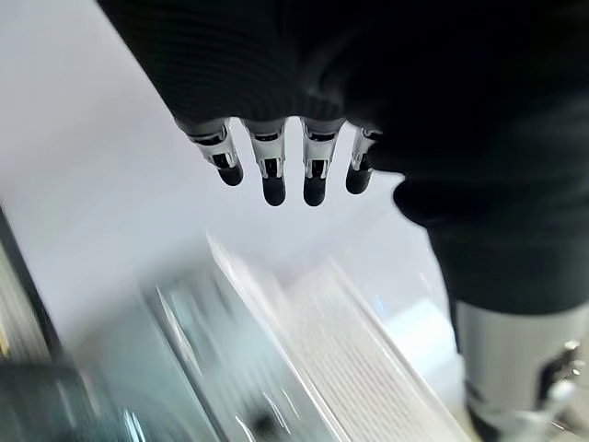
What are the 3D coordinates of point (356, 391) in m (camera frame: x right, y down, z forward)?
(0.081, 0.223, 0.417)

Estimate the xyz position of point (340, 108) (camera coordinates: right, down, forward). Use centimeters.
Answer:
(0.9, -3.0, 6.7)

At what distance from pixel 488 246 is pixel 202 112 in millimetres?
78

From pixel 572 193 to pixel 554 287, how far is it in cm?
3.1

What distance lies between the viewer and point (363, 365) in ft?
1.41

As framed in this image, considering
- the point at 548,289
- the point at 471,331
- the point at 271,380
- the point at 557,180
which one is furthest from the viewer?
the point at 271,380

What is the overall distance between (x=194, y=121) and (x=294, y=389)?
0.39 metres

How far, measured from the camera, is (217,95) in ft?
0.22

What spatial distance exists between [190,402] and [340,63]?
1.436 ft

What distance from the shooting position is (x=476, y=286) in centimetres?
8.2

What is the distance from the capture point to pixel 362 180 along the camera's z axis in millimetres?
169

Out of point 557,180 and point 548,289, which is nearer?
point 557,180

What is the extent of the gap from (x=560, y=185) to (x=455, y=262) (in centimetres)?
3.0

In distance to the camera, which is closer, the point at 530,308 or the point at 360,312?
the point at 530,308

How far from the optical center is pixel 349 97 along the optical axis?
2.40 inches

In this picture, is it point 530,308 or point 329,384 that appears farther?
point 329,384

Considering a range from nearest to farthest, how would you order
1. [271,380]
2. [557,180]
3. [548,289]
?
[557,180] → [548,289] → [271,380]

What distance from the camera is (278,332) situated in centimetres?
39.4

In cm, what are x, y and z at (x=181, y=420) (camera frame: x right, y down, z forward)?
(-15.5, 23.9, 37.7)

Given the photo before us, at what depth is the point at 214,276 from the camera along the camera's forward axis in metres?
0.41

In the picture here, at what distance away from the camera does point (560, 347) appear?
0.09m

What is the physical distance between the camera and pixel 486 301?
85 millimetres

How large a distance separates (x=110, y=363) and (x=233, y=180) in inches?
14.20
